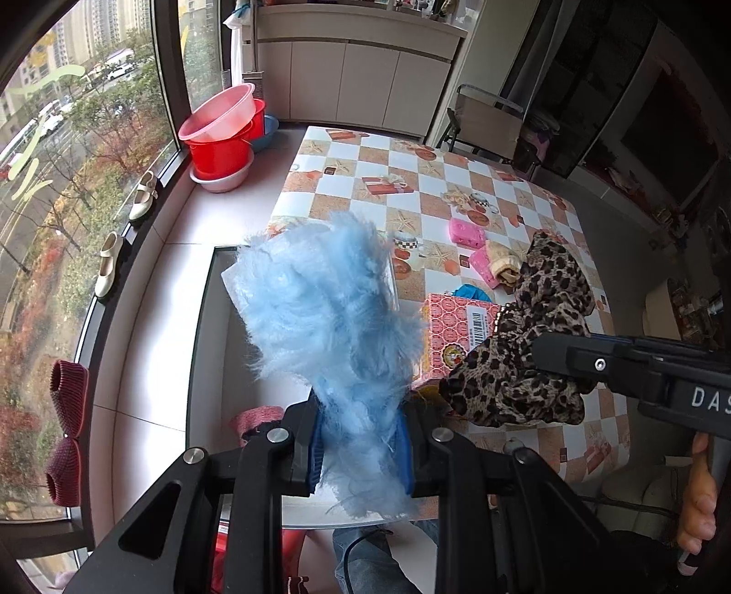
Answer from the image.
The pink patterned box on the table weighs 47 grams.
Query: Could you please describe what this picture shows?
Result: A gripper holds a fluffy light blue bundle near a table with a checkered cloth, in a room with a large window overlooking trees and buildings.
Query: Does the spot at [455, 458] or the spot at [342, 516] sit farther from the camera?
Result: spot at [342, 516]
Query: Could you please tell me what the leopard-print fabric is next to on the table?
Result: The leopard-print fabric is next to a pink patterned box.
Query: The pink patterned carton @ [457, 333] to the spot at [468, 215], how far in millimetres? No need to be exact. Number only.
Result: 387
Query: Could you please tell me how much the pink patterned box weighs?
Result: 47 grams
Query: Estimate, in the real 3D scene, the distance from the spot at [342, 516] to the spot at [569, 226]. Give it in millimetres. No need to be exact. Number only.
Result: 825
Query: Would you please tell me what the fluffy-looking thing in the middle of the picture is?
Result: It is a bundle of light blue, fluffy, fur-like material.
Query: farther from camera: the pink patterned carton @ [457, 333] or the spot at [172, 147]?
Result: spot at [172, 147]
